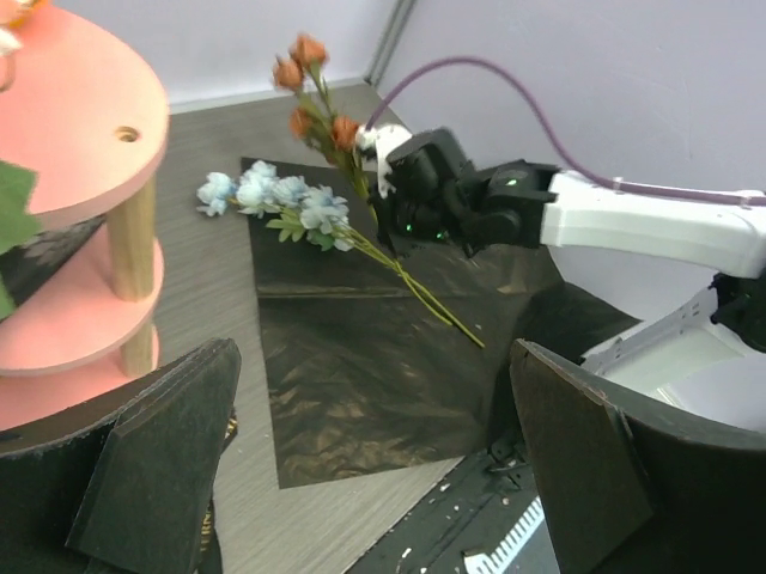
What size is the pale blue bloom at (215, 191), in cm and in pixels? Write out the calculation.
Physical size ~ 6.2 cm
Edges: (204, 212), (225, 175)
Size in the image = sqrt((225 - 204)**2 + (212 - 175)**2) = 43 px
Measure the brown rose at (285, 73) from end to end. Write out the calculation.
Physical size ~ 4.5 cm
Edges: (272, 71), (303, 77)
Size in the image = sqrt((303 - 272)**2 + (77 - 71)**2) = 32 px
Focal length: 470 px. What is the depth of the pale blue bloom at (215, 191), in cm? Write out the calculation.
Depth = focal length * physical size / size in the image = 470 * 6.2 / 43 = 67.8 cm
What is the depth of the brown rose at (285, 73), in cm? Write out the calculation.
Depth = focal length * physical size / size in the image = 470 * 4.5 / 32 = 66.1 cm
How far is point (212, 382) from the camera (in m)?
0.124
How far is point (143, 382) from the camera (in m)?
0.103
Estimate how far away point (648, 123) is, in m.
0.719
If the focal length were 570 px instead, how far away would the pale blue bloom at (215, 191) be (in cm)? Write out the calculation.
Depth = focal length * physical size / size in the image = 570 * 6.2 / 43 = 82.2 cm
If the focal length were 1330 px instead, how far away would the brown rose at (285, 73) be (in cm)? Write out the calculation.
Depth = focal length * physical size / size in the image = 1330 * 4.5 / 32 = 187.0 cm
